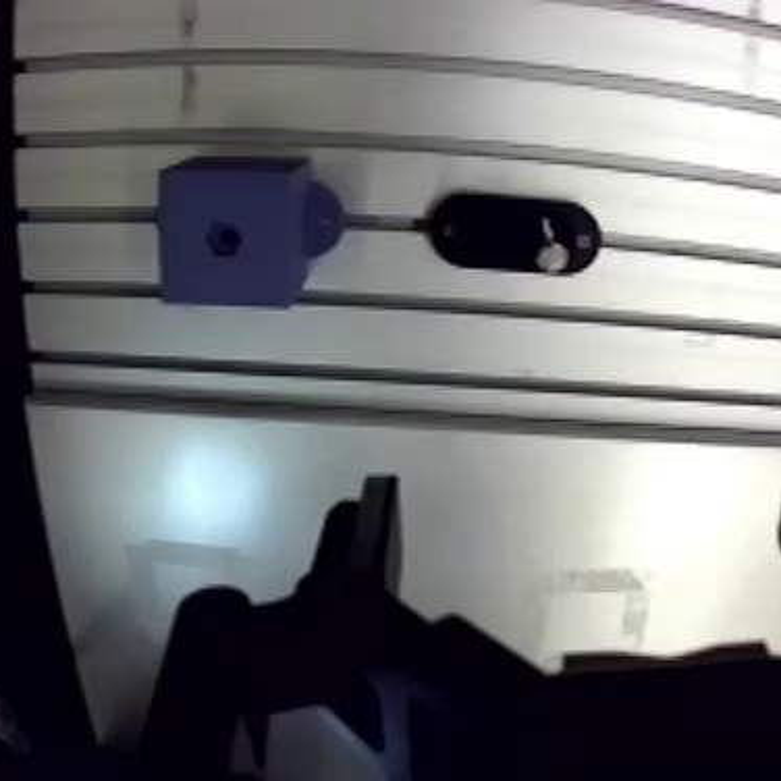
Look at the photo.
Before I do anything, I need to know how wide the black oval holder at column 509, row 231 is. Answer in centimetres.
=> The estimated width of the black oval holder at column 509, row 231 is 5 cm.
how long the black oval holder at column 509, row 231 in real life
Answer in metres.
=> End to end, the black oval holder at column 509, row 231 spans about 0.11 m.
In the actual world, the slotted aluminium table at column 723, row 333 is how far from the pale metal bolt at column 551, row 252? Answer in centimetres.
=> In the real scene, the slotted aluminium table at column 723, row 333 and the pale metal bolt at column 551, row 252 are separated by 16 cm, point to point.
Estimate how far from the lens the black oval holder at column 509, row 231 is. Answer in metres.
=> The z-distance from the camera to the black oval holder at column 509, row 231 is 0.47 m.
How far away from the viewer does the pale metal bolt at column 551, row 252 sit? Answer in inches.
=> From the lens, the pale metal bolt at column 551, row 252 is about 17 in away.
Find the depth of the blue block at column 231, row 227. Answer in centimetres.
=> The distance from the camera to the blue block at column 231, row 227 is 41 cm.
